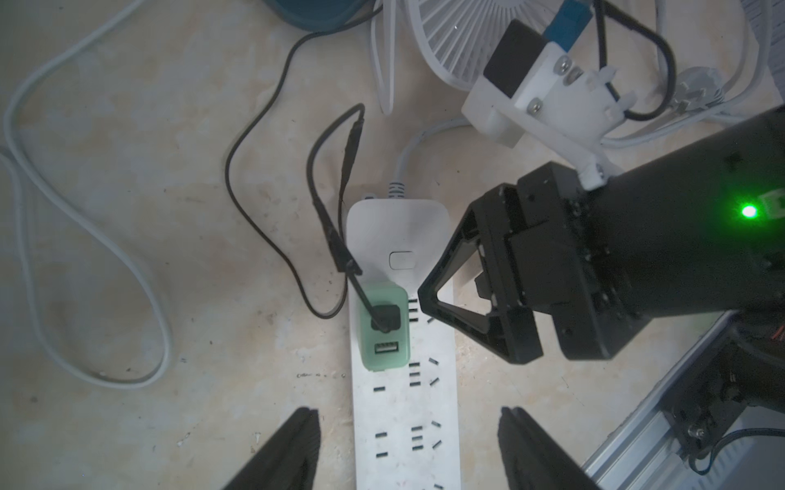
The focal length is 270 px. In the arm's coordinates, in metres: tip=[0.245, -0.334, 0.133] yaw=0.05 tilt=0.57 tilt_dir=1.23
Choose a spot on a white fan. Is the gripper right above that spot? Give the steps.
White fan: at (459, 27)
Where the gripper would land: (369, 350)
Gap right in the image ≈ 0.051 m
Gap up in the image ≈ 0.179 m
Image right, in the arm's axes = (cos(yaw), sin(yaw)) = (cos(0.05), sin(0.05)) = (0.999, 0.050)
Image up, in the arm's axes = (-sin(yaw), cos(yaw)) = (-0.050, 0.999)
Move = gap right · image right + gap up · image up = 0.051 · (0.999, 0.050) + 0.179 · (-0.050, 0.999) = (0.042, 0.181) m
Target = tip + move = (0.245, -0.334) + (0.042, 0.181) = (0.287, -0.153) m
Distance to move = √(0.042² + 0.181²) = 0.186 m
Lined up (within 0.02 m)? 0.186 ≥ 0.02, so no
